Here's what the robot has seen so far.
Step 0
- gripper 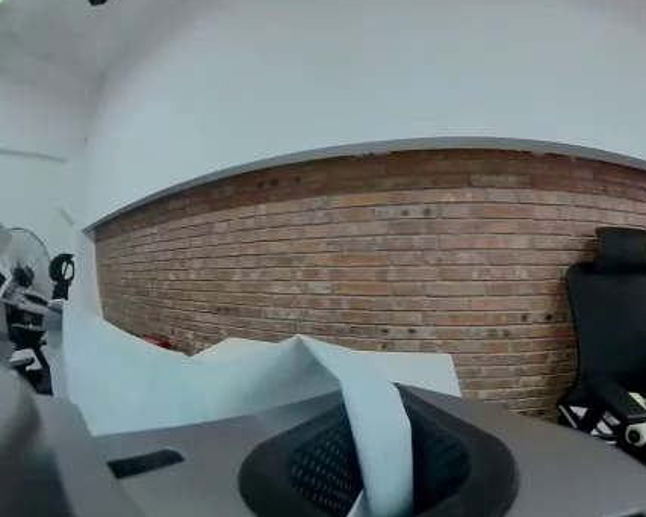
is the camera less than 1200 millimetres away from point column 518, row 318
Yep.

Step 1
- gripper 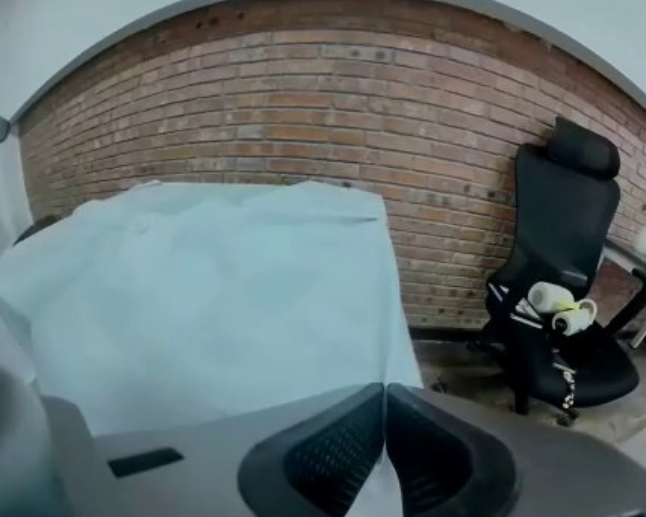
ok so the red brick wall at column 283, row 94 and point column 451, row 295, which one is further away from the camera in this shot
point column 451, row 295

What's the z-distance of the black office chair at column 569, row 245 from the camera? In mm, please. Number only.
529

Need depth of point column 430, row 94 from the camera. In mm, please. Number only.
633

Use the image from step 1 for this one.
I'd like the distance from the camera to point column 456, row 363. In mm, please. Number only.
947

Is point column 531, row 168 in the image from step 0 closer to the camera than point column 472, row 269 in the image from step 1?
Yep.

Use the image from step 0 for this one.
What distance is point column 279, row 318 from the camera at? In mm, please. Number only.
1051

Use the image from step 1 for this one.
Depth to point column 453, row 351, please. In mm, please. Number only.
996

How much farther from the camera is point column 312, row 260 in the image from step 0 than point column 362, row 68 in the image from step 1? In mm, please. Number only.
314

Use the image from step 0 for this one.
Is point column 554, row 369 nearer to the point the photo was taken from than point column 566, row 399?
Nope.

